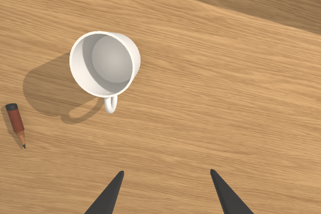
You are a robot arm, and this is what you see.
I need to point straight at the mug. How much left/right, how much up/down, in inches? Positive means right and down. -4.2, -2.0
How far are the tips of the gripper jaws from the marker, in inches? 14.5
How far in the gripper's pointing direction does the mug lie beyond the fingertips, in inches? 9.9
